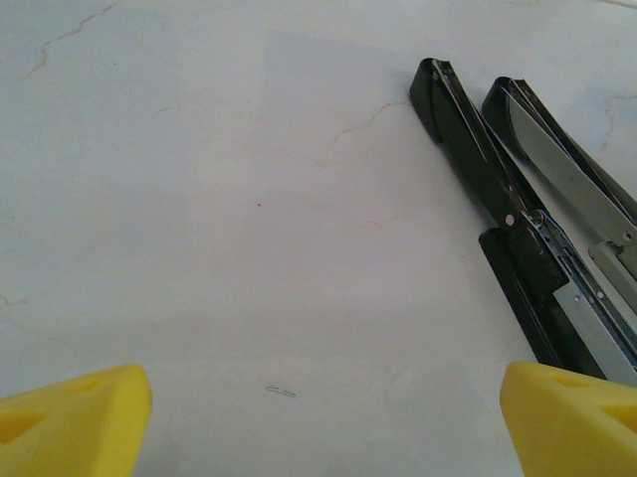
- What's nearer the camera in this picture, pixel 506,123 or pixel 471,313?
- pixel 471,313
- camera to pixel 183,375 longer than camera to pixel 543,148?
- no
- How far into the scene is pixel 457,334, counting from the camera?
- 187mm
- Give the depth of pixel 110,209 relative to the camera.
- 185mm
